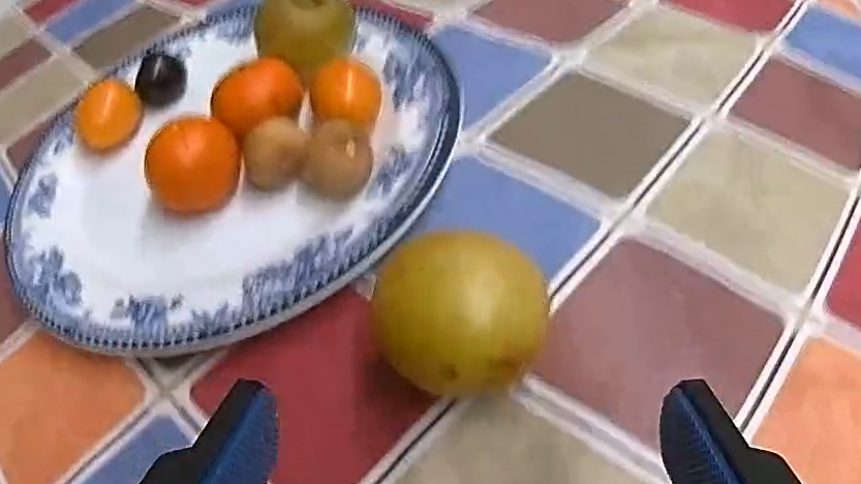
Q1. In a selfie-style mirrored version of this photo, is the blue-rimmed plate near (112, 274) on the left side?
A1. No

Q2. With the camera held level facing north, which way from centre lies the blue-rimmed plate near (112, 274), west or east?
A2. West

